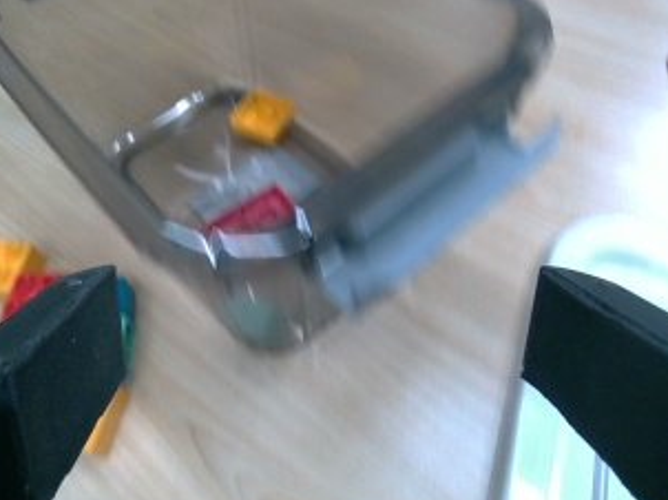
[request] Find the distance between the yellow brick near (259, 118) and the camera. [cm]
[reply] 31.2 centimeters
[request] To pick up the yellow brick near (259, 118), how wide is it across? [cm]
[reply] 3.6 centimeters
